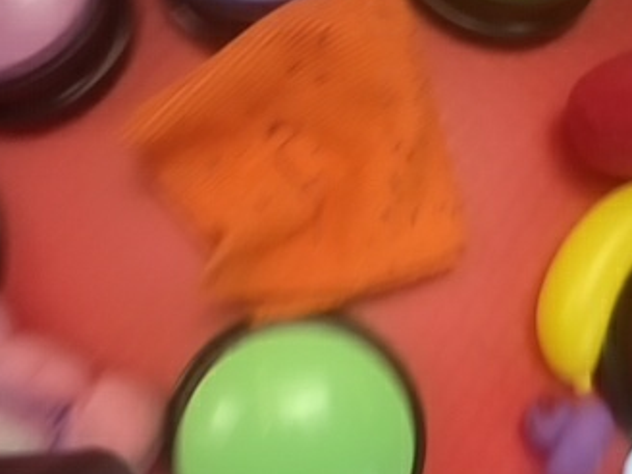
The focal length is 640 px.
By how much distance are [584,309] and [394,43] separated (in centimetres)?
11.2

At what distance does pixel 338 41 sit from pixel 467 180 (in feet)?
0.230

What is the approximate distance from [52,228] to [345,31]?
12.5cm

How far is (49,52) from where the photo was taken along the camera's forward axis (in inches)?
8.69

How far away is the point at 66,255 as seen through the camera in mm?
235

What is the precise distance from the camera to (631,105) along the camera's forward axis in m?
0.204

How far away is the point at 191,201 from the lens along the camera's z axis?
224mm

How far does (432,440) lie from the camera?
22.0cm

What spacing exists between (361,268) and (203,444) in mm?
75

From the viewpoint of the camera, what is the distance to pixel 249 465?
190 mm

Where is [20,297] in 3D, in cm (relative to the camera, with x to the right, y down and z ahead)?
(-10.4, 2.1, 23.3)

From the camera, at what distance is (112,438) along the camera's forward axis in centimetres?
19.7

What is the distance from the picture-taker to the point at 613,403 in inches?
8.19

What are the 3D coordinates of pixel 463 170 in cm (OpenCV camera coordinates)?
(5.5, -2.5, 23.7)

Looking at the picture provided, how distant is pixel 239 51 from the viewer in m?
0.209

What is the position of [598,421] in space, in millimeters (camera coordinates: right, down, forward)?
(94, 62, 201)

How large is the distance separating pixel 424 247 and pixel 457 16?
8.9cm

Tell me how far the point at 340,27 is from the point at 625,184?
12.5 cm
